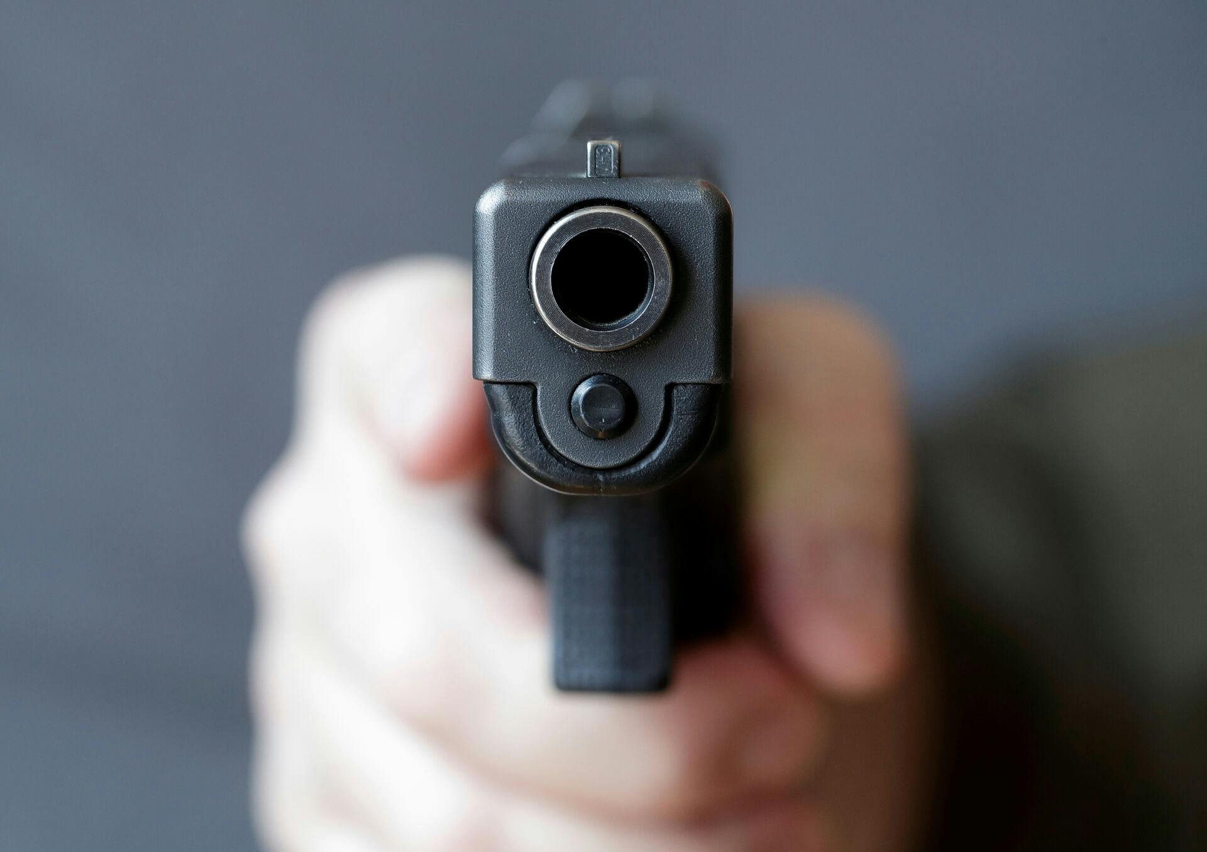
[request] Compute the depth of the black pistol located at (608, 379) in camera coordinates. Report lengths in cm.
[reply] 17.7 cm
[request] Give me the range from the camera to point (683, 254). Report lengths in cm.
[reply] 17.4 cm
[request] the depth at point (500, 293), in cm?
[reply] 17.5 cm
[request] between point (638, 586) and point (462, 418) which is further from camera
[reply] Point (462, 418)
